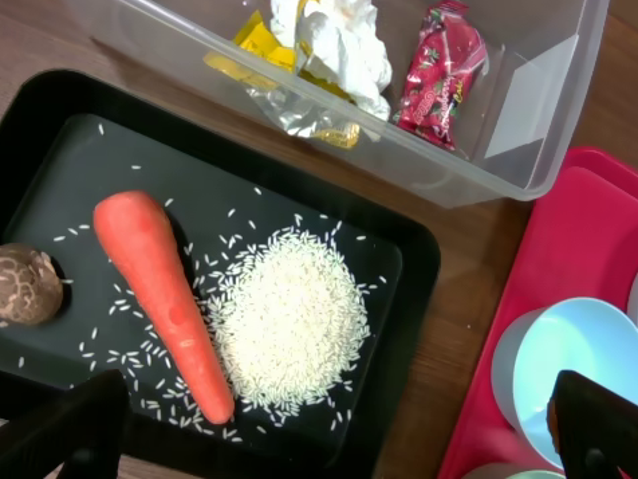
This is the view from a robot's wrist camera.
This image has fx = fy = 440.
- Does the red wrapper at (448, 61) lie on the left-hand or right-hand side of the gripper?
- For the red wrapper at (448, 61), it's right.
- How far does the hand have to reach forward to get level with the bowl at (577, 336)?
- About 20.6cm along the axis.
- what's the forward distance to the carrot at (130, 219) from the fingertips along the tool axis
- 15.3cm forward.
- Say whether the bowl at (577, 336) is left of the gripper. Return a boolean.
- false
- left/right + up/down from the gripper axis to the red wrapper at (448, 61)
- Move the gripper 7.7cm right and 4.9cm up.
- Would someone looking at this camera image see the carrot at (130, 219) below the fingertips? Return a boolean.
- False.
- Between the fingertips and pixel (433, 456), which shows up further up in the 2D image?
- The fingertips are further up in the 2D image.
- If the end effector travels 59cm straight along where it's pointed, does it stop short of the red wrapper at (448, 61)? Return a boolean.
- false
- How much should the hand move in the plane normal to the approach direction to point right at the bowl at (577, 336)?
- Shift 18.7cm right and 14.9cm down.
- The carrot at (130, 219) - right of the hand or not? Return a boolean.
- false
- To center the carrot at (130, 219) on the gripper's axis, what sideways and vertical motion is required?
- You'd move 12.0cm left and 2.5cm down.
